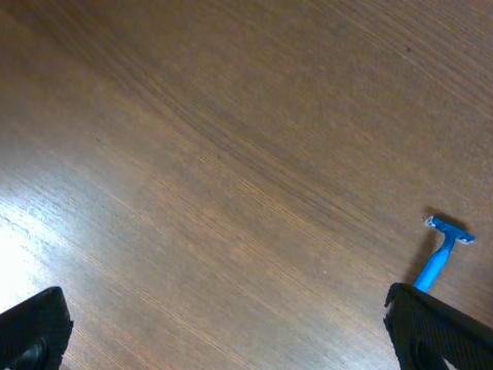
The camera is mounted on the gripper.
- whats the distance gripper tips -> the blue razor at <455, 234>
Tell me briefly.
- Right now, the blue razor at <455, 234> is 29.8 cm from the gripper tips.
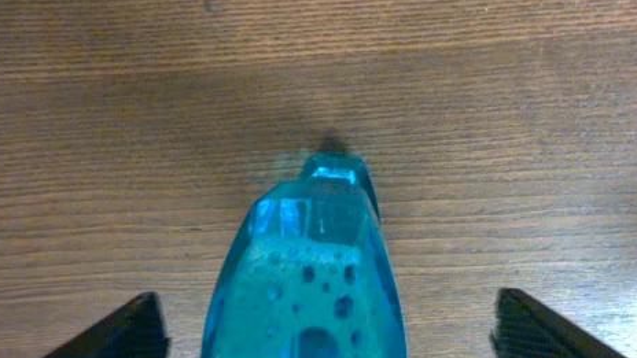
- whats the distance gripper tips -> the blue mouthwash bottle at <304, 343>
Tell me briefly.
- Right now, the blue mouthwash bottle at <304, 343> is 2.9 cm from the gripper tips.
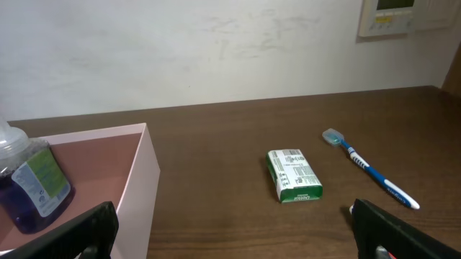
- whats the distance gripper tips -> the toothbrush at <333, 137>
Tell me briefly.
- Right now, the toothbrush at <333, 137> is 37.8 cm from the gripper tips.
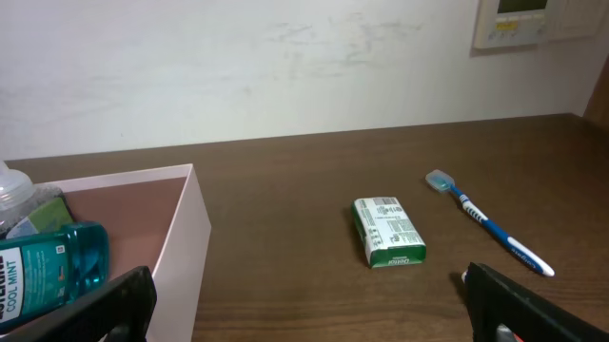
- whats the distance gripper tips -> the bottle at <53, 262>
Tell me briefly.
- Right now, the bottle at <53, 262> is 27.9 cm from the gripper tips.
